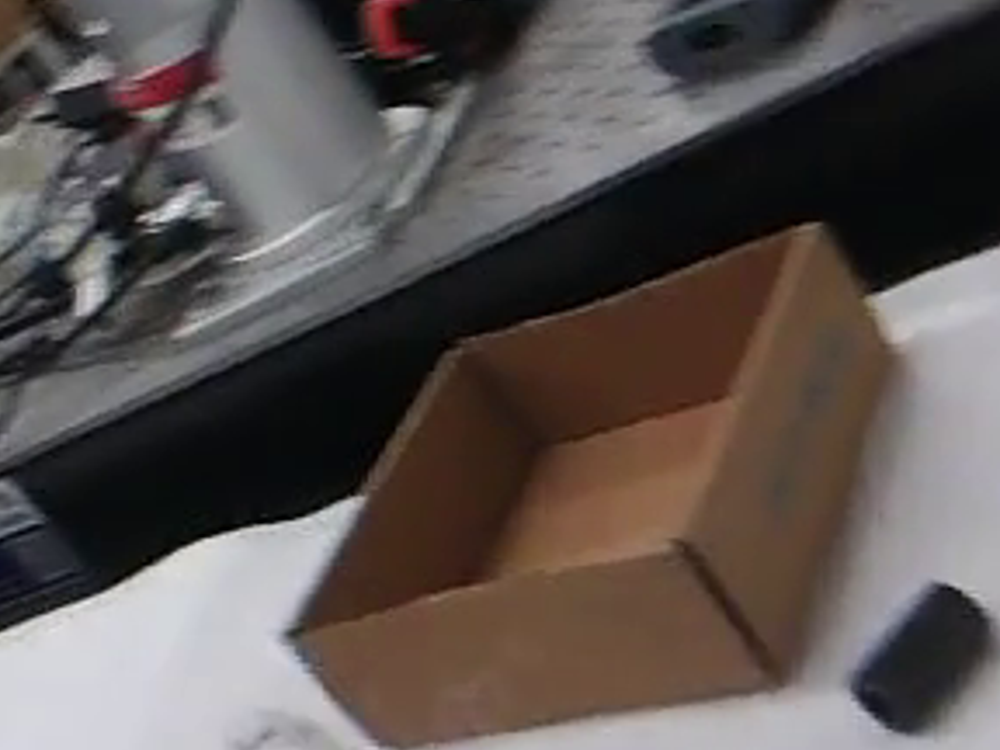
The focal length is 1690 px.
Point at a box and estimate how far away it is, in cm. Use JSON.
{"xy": [605, 522], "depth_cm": 55.0}
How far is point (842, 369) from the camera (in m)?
0.501
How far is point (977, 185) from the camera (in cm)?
59.0
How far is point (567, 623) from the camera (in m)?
0.450
